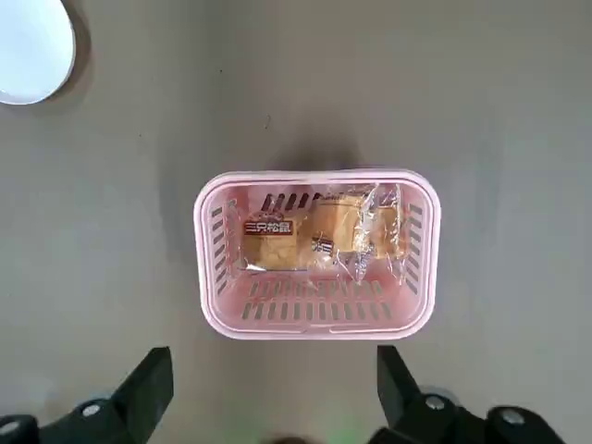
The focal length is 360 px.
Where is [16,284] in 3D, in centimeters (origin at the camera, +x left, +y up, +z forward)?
(47.4, -10.3, 59.9)

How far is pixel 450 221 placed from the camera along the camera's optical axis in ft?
1.786

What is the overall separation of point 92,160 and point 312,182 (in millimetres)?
370

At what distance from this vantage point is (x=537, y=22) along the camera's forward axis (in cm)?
48.0

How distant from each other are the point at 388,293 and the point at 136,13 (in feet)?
1.724

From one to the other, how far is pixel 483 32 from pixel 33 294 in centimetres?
80.7

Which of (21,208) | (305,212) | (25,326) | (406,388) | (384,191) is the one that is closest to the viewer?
(406,388)

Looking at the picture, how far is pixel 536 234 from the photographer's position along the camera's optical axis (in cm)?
54.2

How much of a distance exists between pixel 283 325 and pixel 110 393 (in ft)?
1.346

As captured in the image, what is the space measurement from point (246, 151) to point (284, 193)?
85 millimetres

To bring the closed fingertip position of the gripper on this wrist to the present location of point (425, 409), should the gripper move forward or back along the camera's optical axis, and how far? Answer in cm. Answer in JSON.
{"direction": "back", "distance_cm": 6.1}

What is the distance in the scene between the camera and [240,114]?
0.525 m

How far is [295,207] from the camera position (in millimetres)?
552

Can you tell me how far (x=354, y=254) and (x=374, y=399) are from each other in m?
0.288

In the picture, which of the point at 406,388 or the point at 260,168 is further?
the point at 260,168

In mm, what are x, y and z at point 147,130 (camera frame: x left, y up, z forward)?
(225, 140, 536)

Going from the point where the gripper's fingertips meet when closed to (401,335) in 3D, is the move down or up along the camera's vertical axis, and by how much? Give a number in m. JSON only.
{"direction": "down", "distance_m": 0.080}

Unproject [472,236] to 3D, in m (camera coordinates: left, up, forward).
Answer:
(-0.269, -0.019, 0.548)

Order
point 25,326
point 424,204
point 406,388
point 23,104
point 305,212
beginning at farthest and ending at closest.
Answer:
1. point 25,326
2. point 23,104
3. point 305,212
4. point 424,204
5. point 406,388

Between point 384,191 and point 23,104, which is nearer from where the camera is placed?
point 384,191

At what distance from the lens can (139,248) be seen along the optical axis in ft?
1.894

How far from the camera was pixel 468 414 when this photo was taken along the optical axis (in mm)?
101

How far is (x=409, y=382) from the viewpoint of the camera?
0.362ft

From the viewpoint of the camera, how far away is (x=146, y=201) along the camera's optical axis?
56.0 centimetres

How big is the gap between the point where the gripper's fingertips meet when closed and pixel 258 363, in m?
0.495

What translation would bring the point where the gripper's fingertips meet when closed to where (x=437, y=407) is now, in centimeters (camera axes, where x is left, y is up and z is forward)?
(-4.6, 0.6, -6.1)

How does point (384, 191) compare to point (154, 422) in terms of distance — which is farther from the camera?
point (384, 191)
